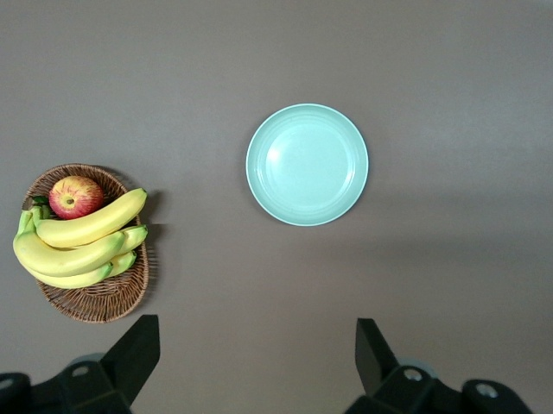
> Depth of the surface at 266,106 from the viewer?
About 0.558 meters
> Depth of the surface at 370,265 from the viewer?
About 0.589 meters
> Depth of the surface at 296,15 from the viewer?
About 0.538 meters
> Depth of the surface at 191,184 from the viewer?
About 0.579 meters
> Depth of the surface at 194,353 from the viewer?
About 0.622 meters
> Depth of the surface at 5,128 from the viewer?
About 0.574 meters
